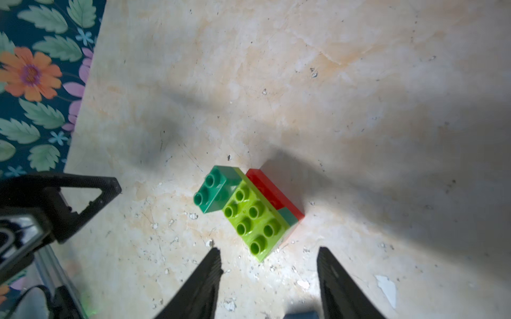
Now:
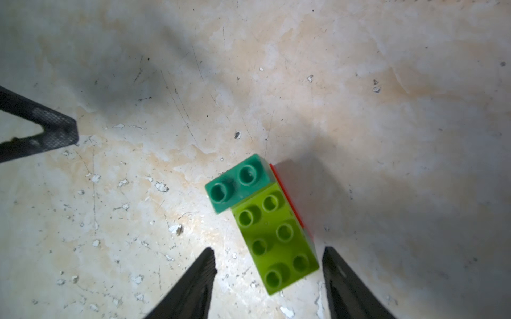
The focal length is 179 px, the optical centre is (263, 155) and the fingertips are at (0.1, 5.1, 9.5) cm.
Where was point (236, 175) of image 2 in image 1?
[205, 183]
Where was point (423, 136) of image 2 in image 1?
[365, 92]
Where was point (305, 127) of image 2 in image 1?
[272, 129]
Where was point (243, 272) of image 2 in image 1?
[262, 261]
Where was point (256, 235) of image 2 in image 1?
[238, 221]
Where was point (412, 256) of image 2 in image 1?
[392, 200]
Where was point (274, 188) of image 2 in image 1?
[242, 184]
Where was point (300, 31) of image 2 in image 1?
[247, 62]
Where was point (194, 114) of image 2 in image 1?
[199, 155]
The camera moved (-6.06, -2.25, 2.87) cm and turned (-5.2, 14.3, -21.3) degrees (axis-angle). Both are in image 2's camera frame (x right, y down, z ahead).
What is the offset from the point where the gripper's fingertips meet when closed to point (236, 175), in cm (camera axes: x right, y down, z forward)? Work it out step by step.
Match in image 1: (205, 183)
Lens distortion: small
Without the rotation = (205, 183) rotated by (5.2, -14.3, 21.3) degrees = (147, 135)
Shift in x = 147 - 236 = -89 px
Pixels from centre = 147 - 263 = -116 px
Depth = (focal length · move right - pixels from centre · move ahead) / shift = (179 · (-6.06) - (-116) · 2.87) / (-89) = (-1084.74 - (-332.92)) / (-89) = -751.82 / (-89) = 8.4 cm
Right of the camera = (x - centre x) · depth / focal length = (236 - 263) · 8.4 / 179 = -1.3 cm
Down from the camera = (y - centre y) · depth / focal length = (175 - 155) · 8.4 / 179 = 0.9 cm
From the fingertips = (right, down, depth) - fingertips = (-1.3, 0.9, 8.4) - (0.1, 5.1, 9.5) = (-1.4, -4.2, -1.1) cm
Is that point where the fingertips would close? no
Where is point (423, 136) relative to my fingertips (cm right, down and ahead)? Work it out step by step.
Match in image 1: (365, 92)
Lens distortion: small
Without the rotation = (365, 92) rotated by (5.2, -14.3, 21.3) degrees = (331, 112)
Shift in x = 331 - 423 = -92 px
Pixels from centre = 331 - 263 = 68 px
Depth = (focal length · move right - pixels from centre · move ahead) / shift = (179 · (-6.06) - 68 · 2.87) / (-92) = (-1084.74 - 195.16) / (-92) = -1279.9 / (-92) = 13.9 cm
Right of the camera = (x - centre x) · depth / focal length = (423 - 263) · 13.9 / 179 = 12.4 cm
Down from the camera = (y - centre y) · depth / focal length = (136 - 155) · 13.9 / 179 = -1.5 cm
From the fingertips = (right, down, depth) - fingertips = (12.4, -1.5, 13.9) - (0.1, 5.1, 9.5) = (12.3, -6.6, 4.4) cm
Is that point where the fingertips would close? no
